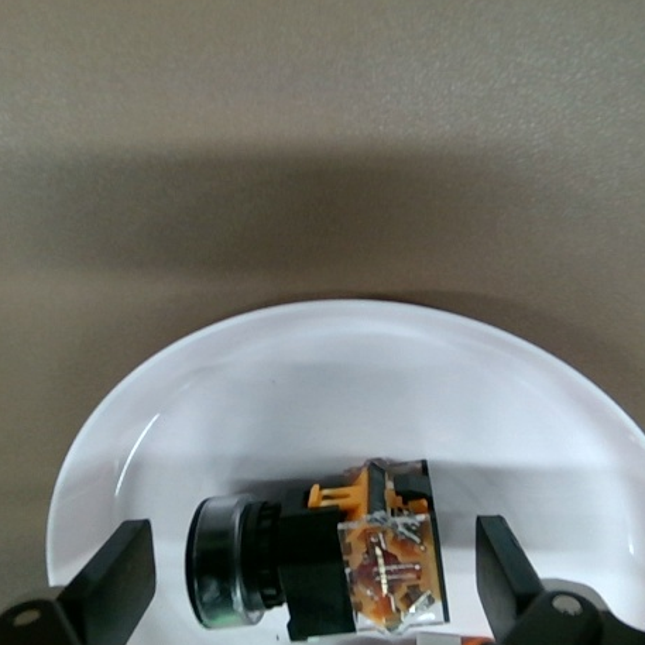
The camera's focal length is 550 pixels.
Query: The distance from the gripper fingertips to the pink plate located at 376,333 is what?
(1) 64 mm (2) 109 mm (3) 185 mm
Result: (1)
Query: Camera-to-orange switch located at 318,561 range?
(1) 275 mm (2) 135 mm
Result: (2)
